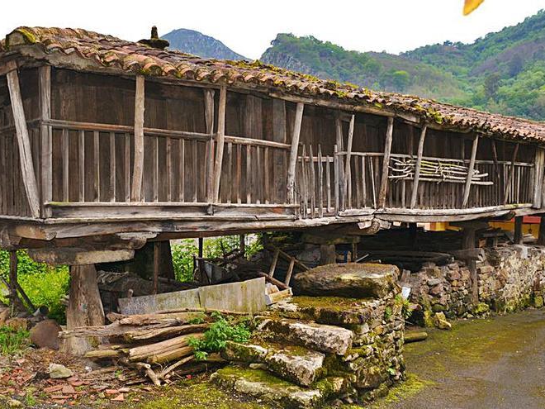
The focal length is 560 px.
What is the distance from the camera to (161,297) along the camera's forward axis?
7004mm

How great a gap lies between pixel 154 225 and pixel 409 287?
6.24m

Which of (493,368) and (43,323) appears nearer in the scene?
(43,323)

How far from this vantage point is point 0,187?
6171 mm

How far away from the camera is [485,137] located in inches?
444

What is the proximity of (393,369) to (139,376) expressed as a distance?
123 inches

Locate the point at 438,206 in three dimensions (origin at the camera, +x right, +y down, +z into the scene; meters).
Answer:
(2.93, 0.03, 10.03)

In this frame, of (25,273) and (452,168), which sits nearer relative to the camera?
(452,168)

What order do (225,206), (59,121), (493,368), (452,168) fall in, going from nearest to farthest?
(59,121)
(225,206)
(493,368)
(452,168)

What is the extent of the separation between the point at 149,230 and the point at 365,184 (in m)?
3.97

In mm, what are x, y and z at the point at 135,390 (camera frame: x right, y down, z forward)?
(-1386, 1885, 5671)

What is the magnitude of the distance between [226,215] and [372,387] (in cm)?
259

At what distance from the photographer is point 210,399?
5405mm

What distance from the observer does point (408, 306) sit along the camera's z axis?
9504 mm

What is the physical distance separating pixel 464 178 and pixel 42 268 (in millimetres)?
10435

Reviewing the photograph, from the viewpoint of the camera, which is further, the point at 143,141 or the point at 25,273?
the point at 25,273

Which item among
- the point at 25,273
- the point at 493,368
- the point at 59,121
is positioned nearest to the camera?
the point at 59,121

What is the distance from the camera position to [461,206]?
34.5ft

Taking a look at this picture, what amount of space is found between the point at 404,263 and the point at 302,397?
7100 millimetres

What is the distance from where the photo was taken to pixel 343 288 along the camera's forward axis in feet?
23.5

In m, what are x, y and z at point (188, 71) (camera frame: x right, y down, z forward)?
(-0.87, -1.38, 5.83)

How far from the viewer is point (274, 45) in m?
60.3

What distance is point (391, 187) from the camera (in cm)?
932
